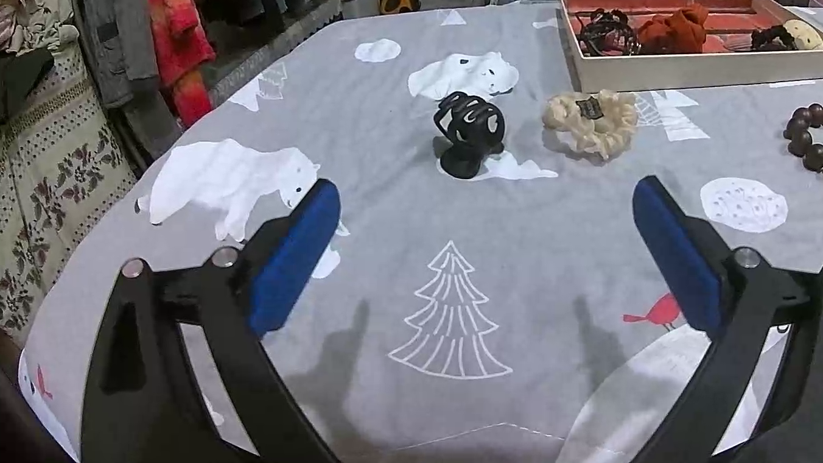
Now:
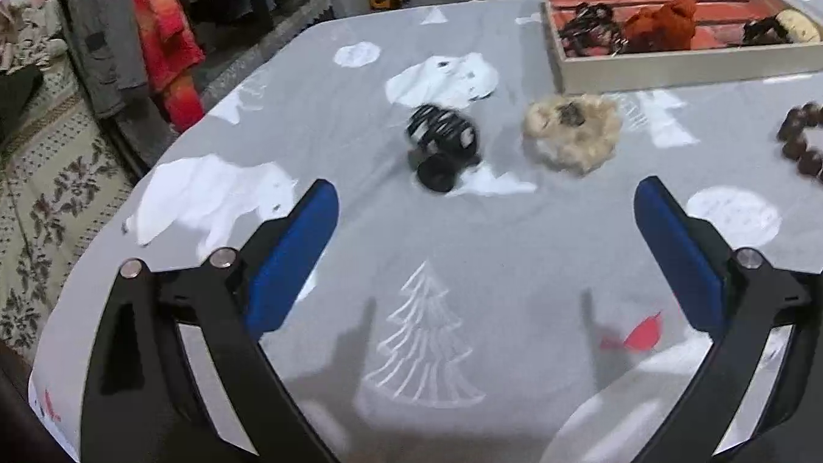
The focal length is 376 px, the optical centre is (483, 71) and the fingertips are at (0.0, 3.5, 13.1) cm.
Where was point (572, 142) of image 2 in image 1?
[592, 132]
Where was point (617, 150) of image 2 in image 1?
[633, 142]
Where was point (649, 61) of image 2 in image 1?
[663, 61]
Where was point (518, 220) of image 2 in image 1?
[541, 204]
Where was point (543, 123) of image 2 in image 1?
[565, 113]
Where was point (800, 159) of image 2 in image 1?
[804, 156]
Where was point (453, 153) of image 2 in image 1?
[479, 140]
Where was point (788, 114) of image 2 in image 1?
[794, 114]
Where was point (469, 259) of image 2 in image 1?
[493, 239]
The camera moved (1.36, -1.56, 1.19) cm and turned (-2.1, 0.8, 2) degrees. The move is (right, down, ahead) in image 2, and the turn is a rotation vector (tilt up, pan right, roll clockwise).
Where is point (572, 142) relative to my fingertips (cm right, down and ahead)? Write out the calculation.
Same point in image 1: (592, 132)
Lens distortion: small
Without the rotation = (592, 132) rotated by (2.1, -0.8, -2) degrees = (588, 114)
Shift in y = 114 - 142 = -28 px
Pixels from centre = 114 - 71 = 43 px
Depth = (focal length * move down - pixels from centre * move ahead) / shift = (376 * (-1.56) - 43 * 1.19) / (-28) = (-586.56 - 51.17) / (-28) = -637.73 / (-28) = 22.8 cm
Right of the camera ~ 5.6 cm
Down from the camera ~ 4.4 cm
Offset = (right, down, depth) - fingertips = (5.6, 4.4, 22.8) - (0.0, 3.5, 13.1) = (5.6, 0.9, 9.7) cm
Between the fingers? no
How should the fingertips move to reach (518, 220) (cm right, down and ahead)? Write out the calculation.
Same point in image 1: (541, 204)
Lens distortion: small
Without the rotation = (541, 204) rotated by (2.1, -0.8, -2) degrees = (539, 186)
Shift in y = 186 - 220 = -34 px
Pixels from centre = 186 - 71 = 115 px
Depth = (focal length * move down - pixels from centre * move ahead) / shift = (376 * (-1.56) - 115 * 1.19) / (-34) = (-586.56 - 136.85) / (-34) = -723.41 / (-34) = 21.3 cm
Right of the camera ~ 2.1 cm
Down from the camera ~ 8.9 cm
Offset = (right, down, depth) - fingertips = (2.1, 8.9, 21.3) - (0.0, 3.5, 13.1) = (2.1, 5.4, 8.2) cm
Between the fingers? no
